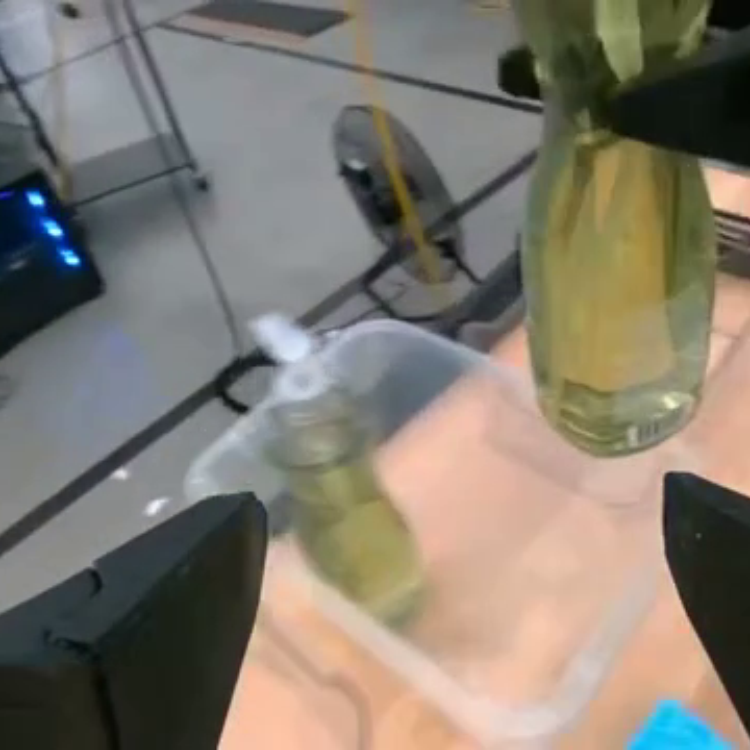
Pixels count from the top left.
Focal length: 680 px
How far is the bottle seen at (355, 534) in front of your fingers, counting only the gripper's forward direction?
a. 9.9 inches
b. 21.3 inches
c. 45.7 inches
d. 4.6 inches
a
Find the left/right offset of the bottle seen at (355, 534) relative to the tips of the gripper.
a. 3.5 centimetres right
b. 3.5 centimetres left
b
